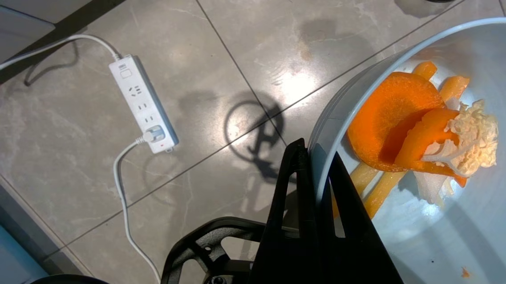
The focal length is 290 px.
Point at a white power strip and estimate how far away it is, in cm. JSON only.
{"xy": [127, 70], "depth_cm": 61.5}
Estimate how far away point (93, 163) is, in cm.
68.3
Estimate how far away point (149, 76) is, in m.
0.650
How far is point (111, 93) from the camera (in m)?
0.650
